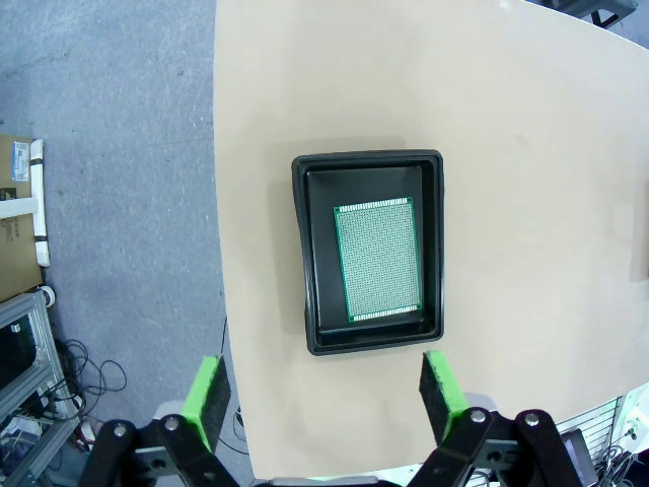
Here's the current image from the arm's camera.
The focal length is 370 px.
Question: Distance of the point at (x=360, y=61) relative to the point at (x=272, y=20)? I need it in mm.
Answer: Roughly 98 millimeters.

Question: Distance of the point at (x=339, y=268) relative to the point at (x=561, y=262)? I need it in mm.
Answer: Roughly 283 millimeters.

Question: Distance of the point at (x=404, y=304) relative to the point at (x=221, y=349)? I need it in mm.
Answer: Roughly 1064 millimeters.

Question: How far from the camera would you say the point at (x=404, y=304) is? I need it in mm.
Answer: Roughly 372 millimeters.

